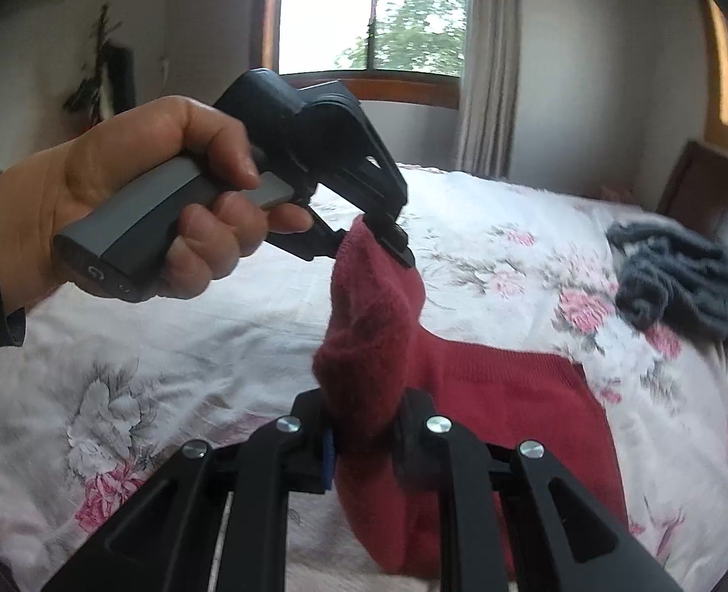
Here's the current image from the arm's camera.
**Question:** Which object, the surface at (532,121) or the surface at (222,209), has more distance to the camera?
**Answer:** the surface at (532,121)

**Question:** What is the distance between the surface at (222,209) and the surface at (526,374), measured point to point? Measure in mm.
**Answer:** about 329 mm

**Question:** What is the depth value of the surface at (485,113)? Measure in mm.
**Answer:** about 1231 mm

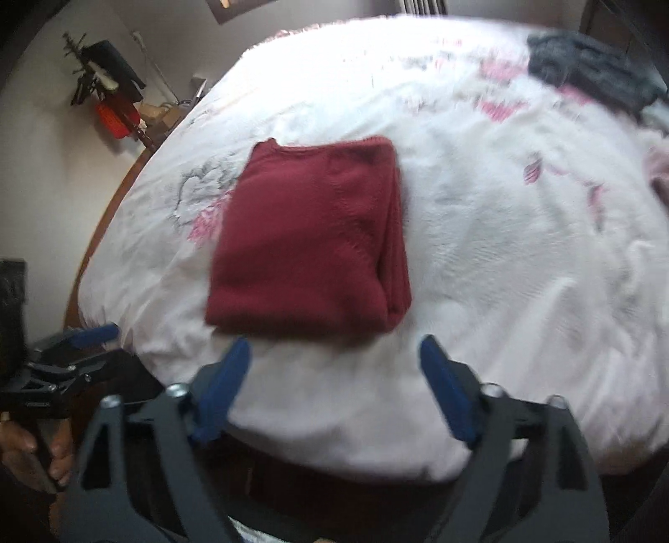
**Question:** Which object, the surface at (147,145) or the surface at (367,338), has more distance to the camera?
**Answer:** the surface at (147,145)

**Question:** What is the distance between the surface at (266,293) and the surface at (169,140), measured point to point? Measure in mm.
**Answer:** about 806 mm

**Question:** What is the depth value of the surface at (266,293)? Measure in mm.
**Answer:** about 289 mm

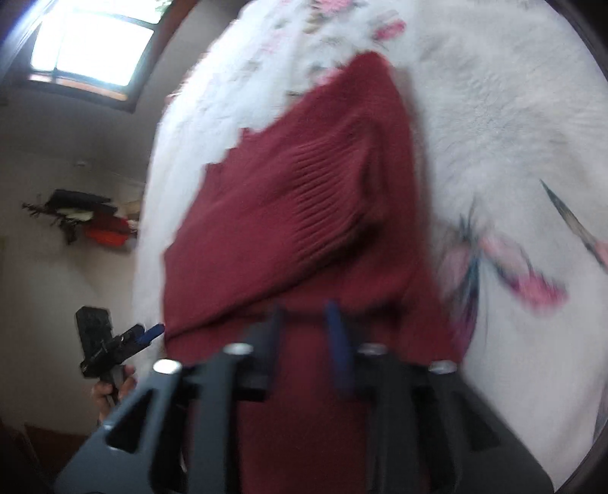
**Question:** Which object, the surface at (455,129) or the surface at (229,83), has more distance to the camera?
**Answer:** the surface at (229,83)

**Question:** What is the distance between the surface at (103,248) and the surface at (472,155), measured point to point? Measure in mm.
**Answer:** about 2995 mm

**Question:** What is the depth value of the surface at (406,178)? Measure in mm.
**Answer:** about 147 mm

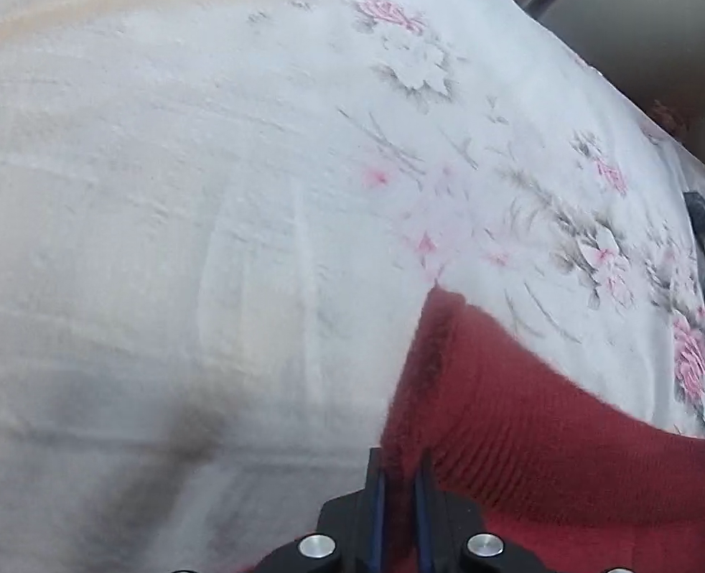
**Question:** Which object, the surface at (339,464) or the surface at (151,58), has more distance to the camera?
**Answer:** the surface at (151,58)

**Question:** What is the distance between the surface at (238,297) and the surface at (50,520), measured point to point? Measure in mm.
**Answer:** about 128 mm

**Question:** What is the depth value of the surface at (238,297)? Measure in mm.
**Answer:** about 203 mm

